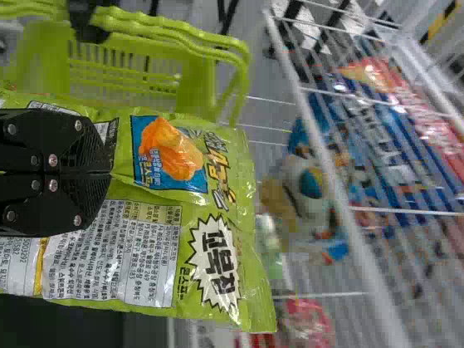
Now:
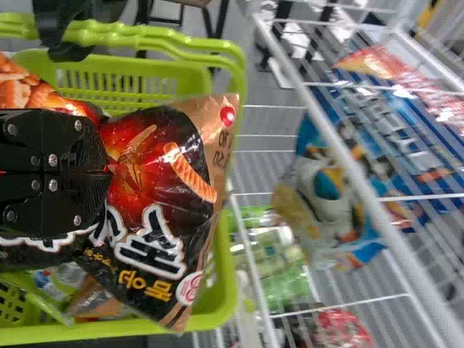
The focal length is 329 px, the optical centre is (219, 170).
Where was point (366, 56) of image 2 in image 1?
[366, 67]
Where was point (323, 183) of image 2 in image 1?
[308, 181]
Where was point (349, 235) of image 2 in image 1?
[324, 233]
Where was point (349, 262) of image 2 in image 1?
[322, 257]
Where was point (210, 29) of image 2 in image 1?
[222, 8]
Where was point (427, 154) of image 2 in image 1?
[404, 168]
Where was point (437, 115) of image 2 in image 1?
[421, 133]
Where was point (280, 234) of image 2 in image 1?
[262, 223]
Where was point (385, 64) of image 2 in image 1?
[383, 77]
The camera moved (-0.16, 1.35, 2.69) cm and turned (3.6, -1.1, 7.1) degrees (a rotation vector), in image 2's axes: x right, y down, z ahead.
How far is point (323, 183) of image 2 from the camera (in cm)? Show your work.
Match in image 1: (308, 181)
Lens distortion: small
Corrected for the turn = (308, 181) rotated by (-3.6, 1.1, -7.1) degrees = (317, 190)
Shift in y = 190 − 183 = 7 px, too small to triangulate
Depth by eye ≈ 48.6 cm
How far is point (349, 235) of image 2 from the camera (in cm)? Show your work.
Match in image 1: (324, 233)
Lens distortion: small
Corrected for the turn = (324, 233) rotated by (-3.6, 1.1, -7.1) degrees = (341, 241)
Shift in x = 341 − 349 = -8 px, too small to triangulate
Depth by eye ≈ 45.2 cm
